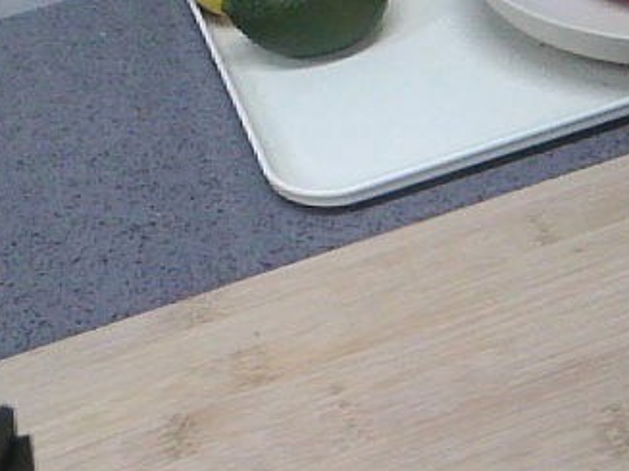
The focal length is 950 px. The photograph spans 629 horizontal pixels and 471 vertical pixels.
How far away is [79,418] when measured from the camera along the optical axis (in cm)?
32.5

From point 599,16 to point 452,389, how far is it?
0.863 feet

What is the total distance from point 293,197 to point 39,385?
0.131 m

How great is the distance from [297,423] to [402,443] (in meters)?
0.036

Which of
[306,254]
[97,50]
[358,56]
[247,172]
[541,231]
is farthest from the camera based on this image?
[97,50]

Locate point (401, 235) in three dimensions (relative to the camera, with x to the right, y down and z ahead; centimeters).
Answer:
(3.4, 0.0, 37.1)

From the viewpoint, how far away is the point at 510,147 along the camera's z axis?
1.349ft

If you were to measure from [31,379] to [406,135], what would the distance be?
0.654 feet

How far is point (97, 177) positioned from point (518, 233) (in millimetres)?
203

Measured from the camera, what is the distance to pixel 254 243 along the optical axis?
0.402 m

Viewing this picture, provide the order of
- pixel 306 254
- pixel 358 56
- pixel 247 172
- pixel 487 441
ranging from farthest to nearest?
pixel 358 56 > pixel 247 172 > pixel 306 254 > pixel 487 441

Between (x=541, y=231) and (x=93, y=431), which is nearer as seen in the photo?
(x=93, y=431)

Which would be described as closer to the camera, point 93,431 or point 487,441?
point 487,441

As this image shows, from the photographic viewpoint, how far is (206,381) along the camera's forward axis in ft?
1.081

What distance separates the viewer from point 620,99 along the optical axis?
43.7cm

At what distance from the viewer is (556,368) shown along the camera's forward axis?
31.3 centimetres

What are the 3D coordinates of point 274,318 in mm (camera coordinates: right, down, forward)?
(-15, 30, 347)

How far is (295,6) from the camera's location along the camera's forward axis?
46.3 centimetres

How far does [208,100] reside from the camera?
48.8 cm

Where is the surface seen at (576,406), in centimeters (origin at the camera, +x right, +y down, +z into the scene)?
(8.4, 5.5, 30.0)

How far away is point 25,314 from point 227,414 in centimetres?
11.8

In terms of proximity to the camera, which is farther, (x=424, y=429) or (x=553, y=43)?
(x=553, y=43)

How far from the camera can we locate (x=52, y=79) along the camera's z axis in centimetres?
52.4
